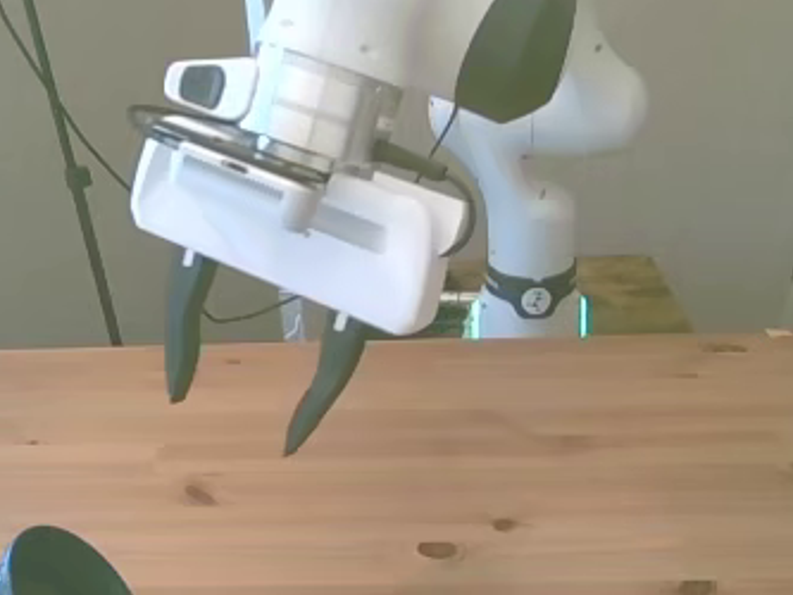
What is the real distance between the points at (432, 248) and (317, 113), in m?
0.091
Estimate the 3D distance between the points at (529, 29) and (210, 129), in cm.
19.0
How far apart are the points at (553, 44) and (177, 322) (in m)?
0.277
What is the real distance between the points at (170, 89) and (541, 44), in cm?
21.3
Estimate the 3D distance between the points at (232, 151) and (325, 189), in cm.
6.0
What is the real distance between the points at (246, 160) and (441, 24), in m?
0.139
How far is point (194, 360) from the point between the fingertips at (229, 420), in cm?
4.7
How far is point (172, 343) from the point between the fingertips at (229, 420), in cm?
5.8
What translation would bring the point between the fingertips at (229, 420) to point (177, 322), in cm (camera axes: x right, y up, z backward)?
-3.0, 6.0, 0.9
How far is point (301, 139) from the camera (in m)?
0.486
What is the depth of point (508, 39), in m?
0.535
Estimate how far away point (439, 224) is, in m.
0.499
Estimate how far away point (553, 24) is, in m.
0.536
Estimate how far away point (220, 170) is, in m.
0.536
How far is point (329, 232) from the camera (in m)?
0.514
